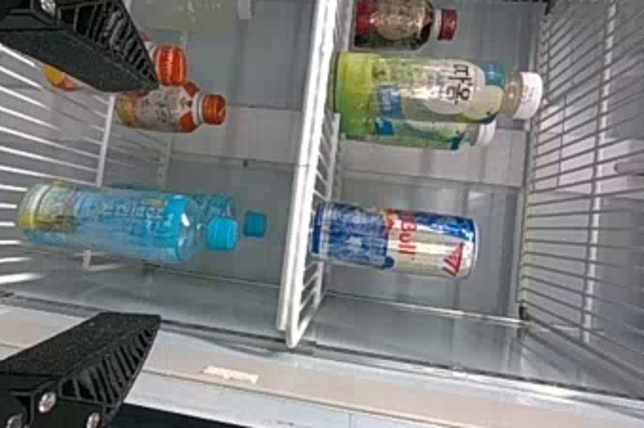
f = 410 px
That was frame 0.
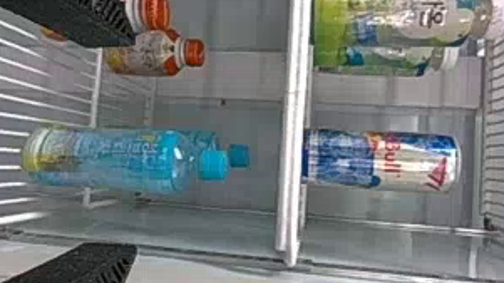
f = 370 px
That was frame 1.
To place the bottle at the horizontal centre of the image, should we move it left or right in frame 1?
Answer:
right
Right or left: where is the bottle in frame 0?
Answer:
left
